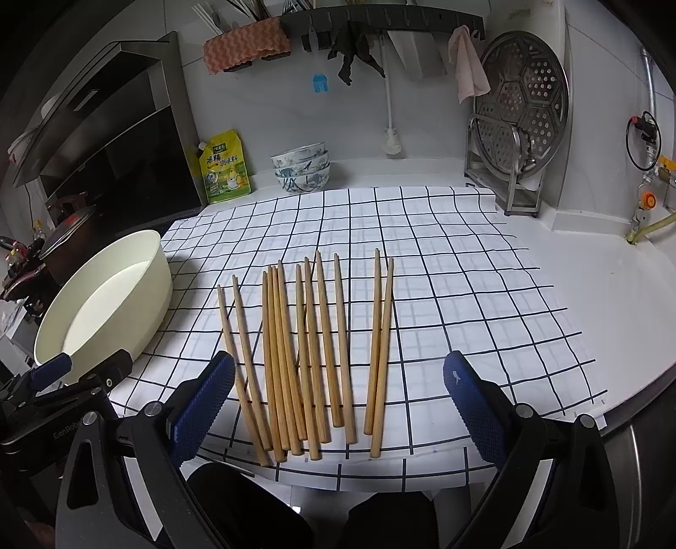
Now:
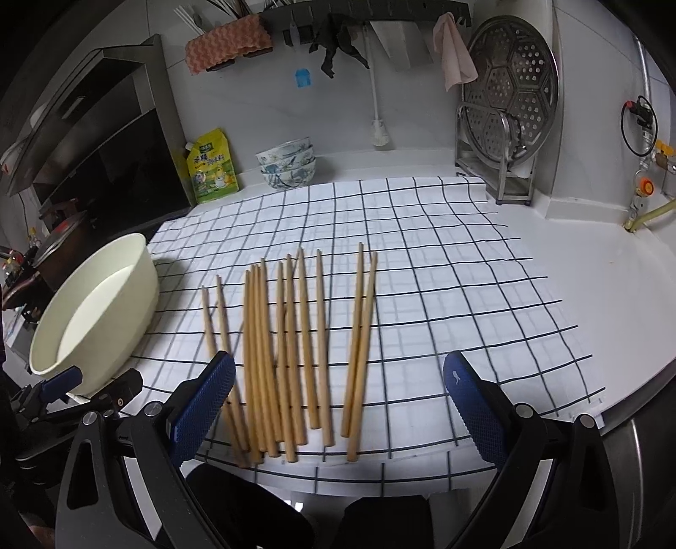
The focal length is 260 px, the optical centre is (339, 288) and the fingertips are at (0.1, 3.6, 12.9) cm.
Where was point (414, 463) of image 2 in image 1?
[434, 458]
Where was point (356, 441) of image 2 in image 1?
[379, 438]
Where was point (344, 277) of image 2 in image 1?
[362, 281]
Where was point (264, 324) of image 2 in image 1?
[284, 325]
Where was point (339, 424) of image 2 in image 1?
[361, 422]
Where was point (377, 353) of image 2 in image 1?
[396, 354]
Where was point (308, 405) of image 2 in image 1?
[331, 404]
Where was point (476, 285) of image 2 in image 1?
[488, 292]
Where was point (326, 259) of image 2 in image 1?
[343, 264]
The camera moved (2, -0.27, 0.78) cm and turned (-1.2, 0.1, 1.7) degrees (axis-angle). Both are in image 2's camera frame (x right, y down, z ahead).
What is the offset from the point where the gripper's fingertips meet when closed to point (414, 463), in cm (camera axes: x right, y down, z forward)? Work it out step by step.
Same point in image 1: (434, 458)
Lens distortion: too large to triangulate
Depth: about 14.3 cm
Right of the camera: about 5.1 cm
Down from the camera: about 12.0 cm
From the fingertips = (right, down, depth) - fingertips = (5.1, 12.0, 14.3) - (0.1, 3.6, 12.9) = (5.0, 8.4, 1.4) cm
Would closing now pinch that exact spot? no
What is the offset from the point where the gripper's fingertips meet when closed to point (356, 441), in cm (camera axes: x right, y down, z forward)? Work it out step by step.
Same point in image 1: (379, 438)
Lens distortion: too large to triangulate
Depth: about 16.0 cm
Right of the camera: about 1.2 cm
Down from the camera: about 10.8 cm
From the fingertips = (right, down, depth) - fingertips = (1.2, 10.8, 16.0) - (0.1, 3.6, 12.9) = (1.1, 7.2, 3.1) cm
Would closing now pinch that exact spot? no
